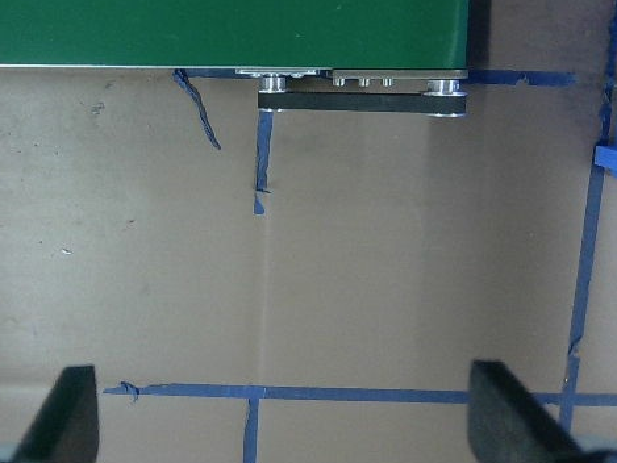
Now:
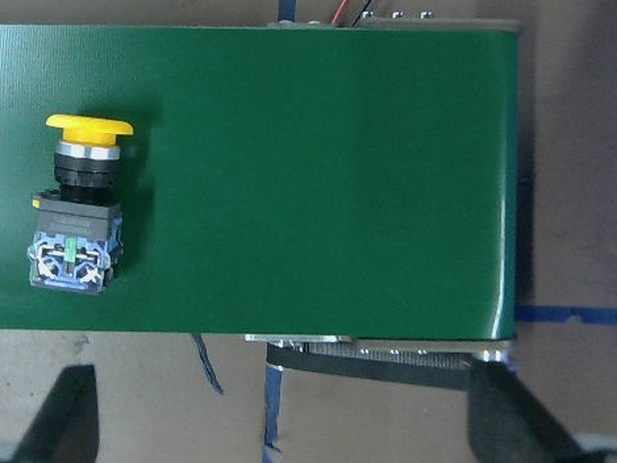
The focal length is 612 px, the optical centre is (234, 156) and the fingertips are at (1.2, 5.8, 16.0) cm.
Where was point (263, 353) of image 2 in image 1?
[255, 103]
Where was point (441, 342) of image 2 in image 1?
[404, 71]
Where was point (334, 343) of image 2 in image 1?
[316, 76]
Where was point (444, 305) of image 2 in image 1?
[408, 40]
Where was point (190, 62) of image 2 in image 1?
out of view
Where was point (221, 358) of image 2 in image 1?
[218, 118]
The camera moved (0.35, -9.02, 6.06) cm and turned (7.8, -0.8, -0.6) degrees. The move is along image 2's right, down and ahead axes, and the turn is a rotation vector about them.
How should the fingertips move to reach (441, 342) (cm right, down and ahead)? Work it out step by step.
Match in image 1: (404, 71)
Lens distortion: small
Corrected for the turn = (404, 71) rotated by (-7.8, 0.8, 0.6) degrees = (412, 157)
Shift in y = 157 - 342 = -185 px
Pixels from centre = 157 - 156 = 1 px
Depth = (focal length * move down - pixels from centre * move ahead) / shift = (612 * (-9.02) - 1 * 6.06) / (-185) = (-5520.24 - 6.06) / (-185) = -5526.3 / (-185) = 29.9 cm
Right of the camera = (x - centre x) * depth / focal length = (441 - 234) * 29.9 / 612 = 10.1 cm
Down from the camera = (y - centre y) * depth / focal length = (342 - 156) * 29.9 / 612 = 9.1 cm
Offset = (right, down, depth) - fingertips = (10.1, 9.1, 29.9) - (1.2, 5.8, 16.0) = (8.9, 3.3, 13.9) cm
Would the fingertips close on that exact spot? no
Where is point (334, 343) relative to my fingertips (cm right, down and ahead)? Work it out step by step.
Match in image 1: (316, 76)
Lens distortion: small
Corrected for the turn = (316, 76) rotated by (-7.8, 0.8, 0.6) degrees = (324, 161)
Shift in y = 161 - 343 = -182 px
Pixels from centre = 161 - 156 = 5 px
Depth = (focal length * move down - pixels from centre * move ahead) / shift = (612 * (-9.02) - 5 * 6.06) / (-182) = (-5520.24 - 30.3) / (-182) = -5550.54 / (-182) = 30.5 cm
Right of the camera = (x - centre x) * depth / focal length = (334 - 234) * 30.5 / 612 = 5.0 cm
Down from the camera = (y - centre y) * depth / focal length = (343 - 156) * 30.5 / 612 = 9.3 cm
Offset = (right, down, depth) - fingertips = (5.0, 9.3, 30.5) - (1.2, 5.8, 16.0) = (3.8, 3.5, 14.5) cm
Would the fingertips close on that exact spot? no
